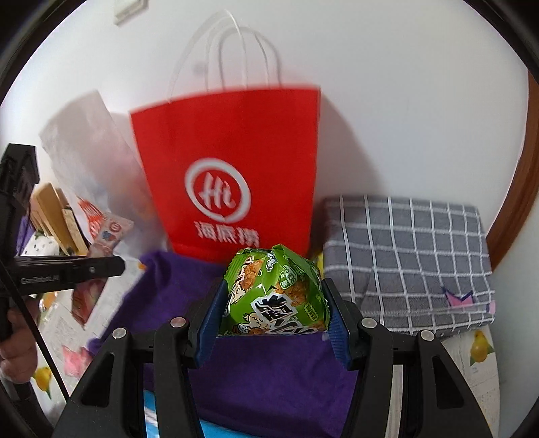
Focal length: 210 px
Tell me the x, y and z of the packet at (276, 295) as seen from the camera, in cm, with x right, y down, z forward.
[0.1, 2.8, 8.4]
